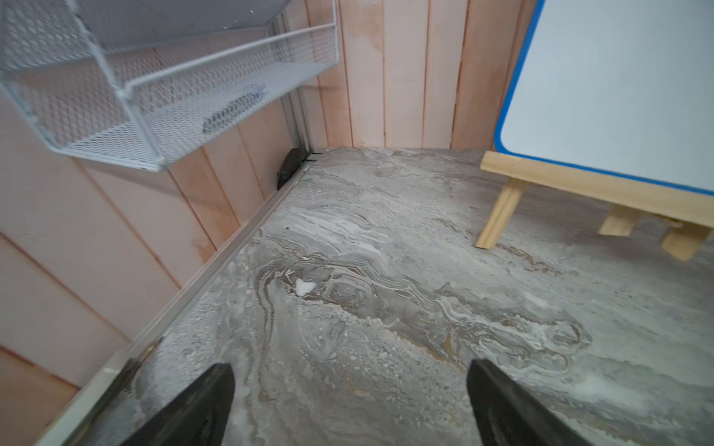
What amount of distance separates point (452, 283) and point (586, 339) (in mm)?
93

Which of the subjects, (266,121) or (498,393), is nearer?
(498,393)

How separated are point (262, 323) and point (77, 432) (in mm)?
130

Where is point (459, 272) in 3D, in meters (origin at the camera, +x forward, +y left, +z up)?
(0.230, -0.099, -0.040)

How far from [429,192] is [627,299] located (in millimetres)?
199

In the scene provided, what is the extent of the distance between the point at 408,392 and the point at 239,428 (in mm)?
114

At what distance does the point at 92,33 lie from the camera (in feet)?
0.378

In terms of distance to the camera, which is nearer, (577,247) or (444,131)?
(577,247)

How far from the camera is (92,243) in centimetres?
23.3

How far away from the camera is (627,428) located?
0.140m

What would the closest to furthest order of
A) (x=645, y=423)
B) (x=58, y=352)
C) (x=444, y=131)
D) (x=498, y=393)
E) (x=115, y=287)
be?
(x=498, y=393) → (x=645, y=423) → (x=58, y=352) → (x=115, y=287) → (x=444, y=131)

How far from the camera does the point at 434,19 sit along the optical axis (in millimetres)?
353

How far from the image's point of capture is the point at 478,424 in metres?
0.085

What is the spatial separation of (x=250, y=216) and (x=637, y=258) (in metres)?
0.458

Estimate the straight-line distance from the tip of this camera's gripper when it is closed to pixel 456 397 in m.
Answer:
0.108

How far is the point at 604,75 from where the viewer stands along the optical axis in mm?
165

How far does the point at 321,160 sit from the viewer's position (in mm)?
446

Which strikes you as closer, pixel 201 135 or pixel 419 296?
pixel 201 135

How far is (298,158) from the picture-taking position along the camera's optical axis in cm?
47.5

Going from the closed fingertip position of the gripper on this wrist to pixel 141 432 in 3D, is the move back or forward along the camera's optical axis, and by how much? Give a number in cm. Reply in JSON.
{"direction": "back", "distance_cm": 3.3}

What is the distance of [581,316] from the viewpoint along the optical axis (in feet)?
0.616

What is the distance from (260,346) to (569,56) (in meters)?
0.308

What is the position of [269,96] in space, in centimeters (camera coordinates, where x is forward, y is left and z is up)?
(25.2, 8.3, 12.3)

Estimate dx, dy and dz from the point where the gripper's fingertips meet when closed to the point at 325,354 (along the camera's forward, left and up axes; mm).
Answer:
(98, 21, -42)

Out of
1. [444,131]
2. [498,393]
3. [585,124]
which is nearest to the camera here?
[498,393]

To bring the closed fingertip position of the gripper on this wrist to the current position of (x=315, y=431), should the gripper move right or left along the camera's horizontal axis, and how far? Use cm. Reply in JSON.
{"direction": "left", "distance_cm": 2.3}

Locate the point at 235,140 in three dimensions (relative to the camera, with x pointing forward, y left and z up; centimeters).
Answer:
(37.4, 17.5, 12.0)
